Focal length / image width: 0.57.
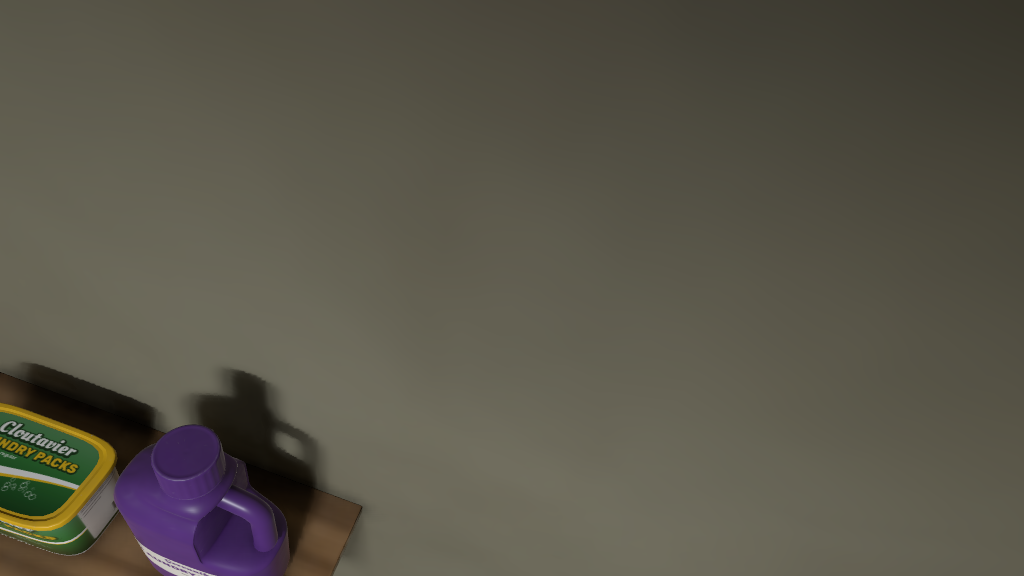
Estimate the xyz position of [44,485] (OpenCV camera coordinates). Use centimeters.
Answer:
(-50.9, 21.5, 64.2)

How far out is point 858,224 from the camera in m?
0.348

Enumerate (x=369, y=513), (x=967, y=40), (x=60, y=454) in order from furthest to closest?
(x=369, y=513) → (x=60, y=454) → (x=967, y=40)

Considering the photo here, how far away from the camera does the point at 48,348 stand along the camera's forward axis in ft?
2.418

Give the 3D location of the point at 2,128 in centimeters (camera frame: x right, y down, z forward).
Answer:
(-41.5, -13.0, 48.1)

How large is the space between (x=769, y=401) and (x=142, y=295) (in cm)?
60.0

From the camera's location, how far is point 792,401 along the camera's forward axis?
1.523 ft

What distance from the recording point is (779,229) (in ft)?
1.193

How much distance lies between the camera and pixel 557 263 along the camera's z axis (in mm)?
428

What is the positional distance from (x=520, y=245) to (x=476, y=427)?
25.7 centimetres

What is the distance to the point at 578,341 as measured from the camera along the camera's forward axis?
18.89 inches

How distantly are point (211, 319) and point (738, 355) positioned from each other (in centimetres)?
49.8

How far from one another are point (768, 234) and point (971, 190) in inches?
4.04

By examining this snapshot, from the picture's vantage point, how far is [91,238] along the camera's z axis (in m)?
0.554

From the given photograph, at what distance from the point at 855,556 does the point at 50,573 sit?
0.891m

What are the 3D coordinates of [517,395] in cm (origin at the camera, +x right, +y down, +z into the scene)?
(0.5, 10.1, 55.2)

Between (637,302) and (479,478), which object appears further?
(479,478)

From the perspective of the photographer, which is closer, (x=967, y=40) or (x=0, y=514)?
(x=967, y=40)

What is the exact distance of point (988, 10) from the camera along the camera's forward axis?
0.861 ft

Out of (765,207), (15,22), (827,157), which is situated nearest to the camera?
(827,157)

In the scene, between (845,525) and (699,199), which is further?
(845,525)

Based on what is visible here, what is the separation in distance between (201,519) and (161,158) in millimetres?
346

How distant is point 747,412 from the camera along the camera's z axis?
48.7cm
